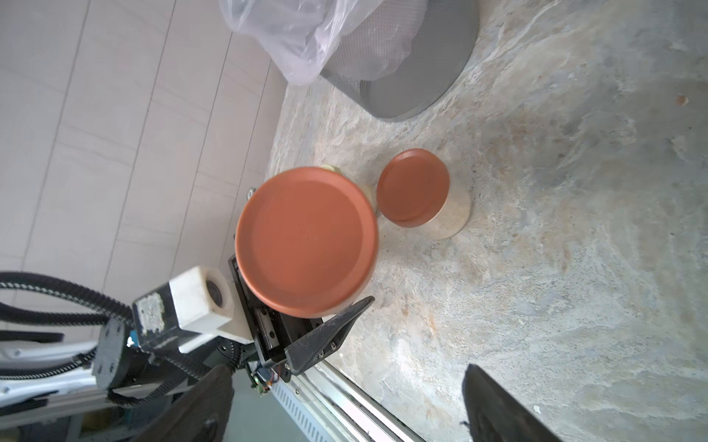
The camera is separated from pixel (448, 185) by 10.5 inches.
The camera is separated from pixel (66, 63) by 20.6 inches.
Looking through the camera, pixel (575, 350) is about 9.7 inches away.
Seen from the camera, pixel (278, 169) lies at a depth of 28.7 inches.
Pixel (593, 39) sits 11.0 inches from the camera.
